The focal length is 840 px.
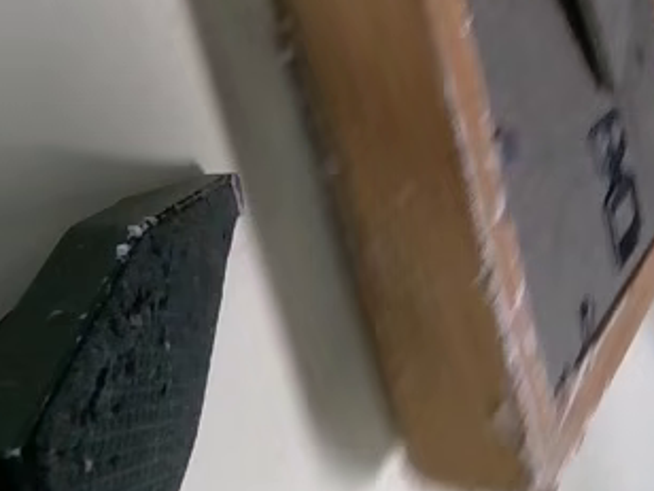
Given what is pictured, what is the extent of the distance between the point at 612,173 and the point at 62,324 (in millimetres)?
108

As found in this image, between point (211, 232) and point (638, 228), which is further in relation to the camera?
point (638, 228)

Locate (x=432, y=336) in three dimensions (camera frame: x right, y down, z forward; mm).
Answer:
(14, 12, 114)

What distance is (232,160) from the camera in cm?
10.3

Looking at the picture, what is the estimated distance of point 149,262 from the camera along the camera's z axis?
78 millimetres

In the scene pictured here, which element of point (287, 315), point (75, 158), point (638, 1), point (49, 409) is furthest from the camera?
point (638, 1)

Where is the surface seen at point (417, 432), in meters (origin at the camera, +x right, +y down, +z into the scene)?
(0.013, 0.026, 0.123)

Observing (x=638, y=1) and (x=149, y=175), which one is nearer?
(x=149, y=175)

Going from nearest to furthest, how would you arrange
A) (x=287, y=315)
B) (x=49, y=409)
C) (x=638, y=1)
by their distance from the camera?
(x=49, y=409), (x=287, y=315), (x=638, y=1)

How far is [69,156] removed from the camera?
0.086 metres

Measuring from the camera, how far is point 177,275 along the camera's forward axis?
3.26 inches

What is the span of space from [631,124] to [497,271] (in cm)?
7.0

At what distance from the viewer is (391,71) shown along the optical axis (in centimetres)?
9.9

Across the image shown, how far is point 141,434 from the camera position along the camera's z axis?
77 mm

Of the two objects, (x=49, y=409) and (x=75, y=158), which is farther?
(x=75, y=158)

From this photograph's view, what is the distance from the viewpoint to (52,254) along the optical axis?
0.077 metres

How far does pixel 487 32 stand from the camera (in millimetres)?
102

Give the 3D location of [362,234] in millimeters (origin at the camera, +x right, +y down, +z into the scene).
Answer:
(5, -2, 115)

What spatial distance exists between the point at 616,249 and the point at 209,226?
0.283ft

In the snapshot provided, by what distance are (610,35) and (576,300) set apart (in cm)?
4.8

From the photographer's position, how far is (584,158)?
135mm

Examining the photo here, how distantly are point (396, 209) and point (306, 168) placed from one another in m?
0.014

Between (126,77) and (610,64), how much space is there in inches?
3.50
